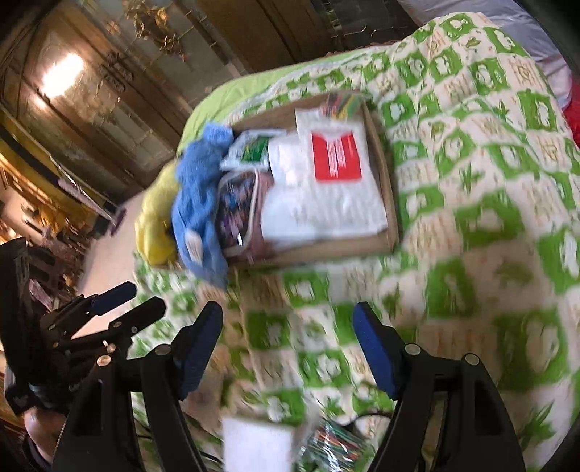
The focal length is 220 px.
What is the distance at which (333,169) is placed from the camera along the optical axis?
0.18 m

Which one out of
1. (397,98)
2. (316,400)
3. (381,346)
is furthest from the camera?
(397,98)

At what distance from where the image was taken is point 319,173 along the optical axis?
0.18 metres

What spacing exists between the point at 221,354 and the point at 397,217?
22.2 centimetres

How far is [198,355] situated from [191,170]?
0.732ft

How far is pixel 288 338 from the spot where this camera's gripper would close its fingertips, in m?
0.08

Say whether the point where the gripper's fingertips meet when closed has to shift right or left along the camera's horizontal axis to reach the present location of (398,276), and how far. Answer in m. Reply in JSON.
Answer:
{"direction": "right", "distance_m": 0.081}

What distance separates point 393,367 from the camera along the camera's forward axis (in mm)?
64

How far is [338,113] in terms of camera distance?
197mm

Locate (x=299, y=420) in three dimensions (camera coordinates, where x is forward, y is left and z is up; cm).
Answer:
(15.2, -1.0, -15.7)

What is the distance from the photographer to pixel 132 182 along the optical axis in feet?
5.18

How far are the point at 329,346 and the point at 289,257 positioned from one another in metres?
0.09

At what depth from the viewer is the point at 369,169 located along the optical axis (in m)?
0.18

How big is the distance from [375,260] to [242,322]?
0.466 ft

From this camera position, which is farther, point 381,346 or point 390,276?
point 390,276

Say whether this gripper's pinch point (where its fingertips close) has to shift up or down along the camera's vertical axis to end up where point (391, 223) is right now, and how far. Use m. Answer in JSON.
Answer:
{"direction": "up", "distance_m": 0.052}

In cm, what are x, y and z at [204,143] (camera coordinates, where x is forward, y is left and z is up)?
(25.4, 10.8, 13.0)

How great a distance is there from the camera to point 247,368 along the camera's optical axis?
0.19 meters

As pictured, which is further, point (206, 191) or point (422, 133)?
point (206, 191)

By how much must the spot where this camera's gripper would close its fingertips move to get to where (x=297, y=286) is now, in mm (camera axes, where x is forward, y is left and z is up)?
(76, -8, -4)

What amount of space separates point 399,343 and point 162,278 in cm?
32.1

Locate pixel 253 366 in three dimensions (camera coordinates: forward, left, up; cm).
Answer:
(18.8, 3.2, -11.7)

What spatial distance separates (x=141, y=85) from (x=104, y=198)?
139.9 centimetres

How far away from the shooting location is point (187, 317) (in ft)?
0.82

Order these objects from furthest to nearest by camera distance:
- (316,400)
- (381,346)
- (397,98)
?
(397,98) > (316,400) > (381,346)

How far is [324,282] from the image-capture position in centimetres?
19.6

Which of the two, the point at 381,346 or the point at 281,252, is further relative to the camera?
the point at 281,252
